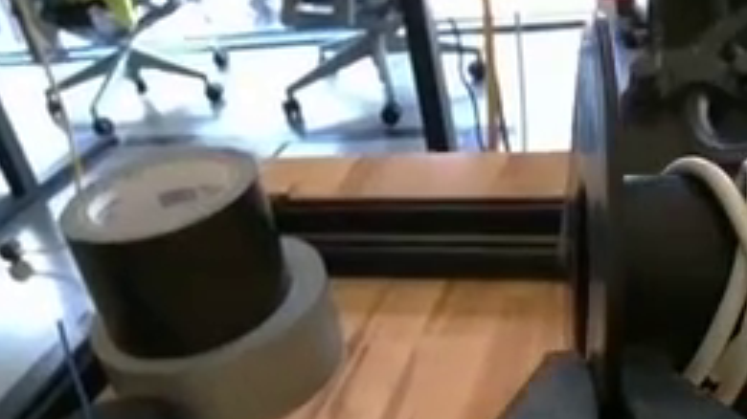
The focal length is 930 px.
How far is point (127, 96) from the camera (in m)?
3.549
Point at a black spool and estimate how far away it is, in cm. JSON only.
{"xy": [168, 228], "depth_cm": 46.1}
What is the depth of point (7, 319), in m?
2.356
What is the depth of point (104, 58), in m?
3.418
